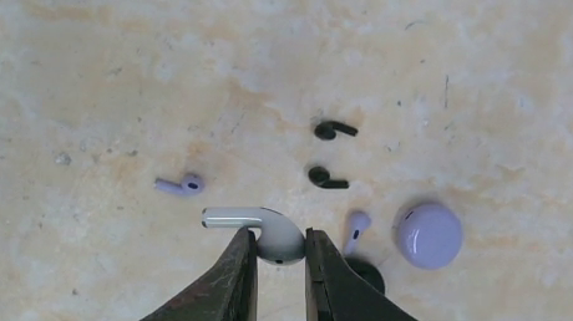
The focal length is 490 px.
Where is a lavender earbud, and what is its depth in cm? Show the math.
Position in the image: (192, 184)
Endpoints: (155, 185), (203, 185)
Span in pixels = 203 − 155 = 48 px
True span ≈ 3.3 cm
Depth = focal length × true span / span in pixels = 490 × 3.3 / 48 = 33.7 cm
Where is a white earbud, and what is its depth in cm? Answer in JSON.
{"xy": [280, 241], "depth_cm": 14.5}
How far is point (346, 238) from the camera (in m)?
0.363
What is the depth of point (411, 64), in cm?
35.7
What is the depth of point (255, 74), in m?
0.333
